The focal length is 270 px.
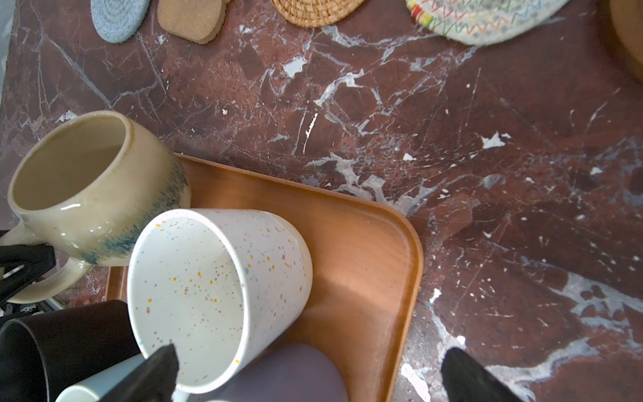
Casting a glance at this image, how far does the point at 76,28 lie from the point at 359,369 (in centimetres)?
51.3

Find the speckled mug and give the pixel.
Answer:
(203, 295)

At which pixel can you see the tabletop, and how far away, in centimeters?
[470, 173], 18.0 centimeters

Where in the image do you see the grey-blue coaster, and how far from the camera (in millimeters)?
(121, 2), 301 millimeters

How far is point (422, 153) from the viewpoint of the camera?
190 mm

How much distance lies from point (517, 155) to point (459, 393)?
0.141m

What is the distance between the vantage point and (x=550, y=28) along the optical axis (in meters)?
0.168

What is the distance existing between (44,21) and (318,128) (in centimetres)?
48.0

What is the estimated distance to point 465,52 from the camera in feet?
0.600

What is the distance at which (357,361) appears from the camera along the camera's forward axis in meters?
0.196

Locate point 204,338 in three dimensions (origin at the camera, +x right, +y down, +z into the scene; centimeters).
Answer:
(-7.7, 8.4, 17.0)

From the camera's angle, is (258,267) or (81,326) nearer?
(258,267)

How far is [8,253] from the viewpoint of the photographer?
5.72 inches

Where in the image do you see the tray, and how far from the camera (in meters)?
(367,263), 0.196 meters

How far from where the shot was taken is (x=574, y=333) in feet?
0.522

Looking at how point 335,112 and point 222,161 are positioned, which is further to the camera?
point 222,161

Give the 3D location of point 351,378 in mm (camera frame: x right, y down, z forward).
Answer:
(21, 123, 197)

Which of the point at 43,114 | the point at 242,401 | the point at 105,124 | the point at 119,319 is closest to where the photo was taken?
the point at 242,401

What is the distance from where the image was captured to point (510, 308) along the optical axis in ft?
0.557

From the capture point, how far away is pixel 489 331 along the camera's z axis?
0.567 feet

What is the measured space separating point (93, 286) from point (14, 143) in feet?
0.957
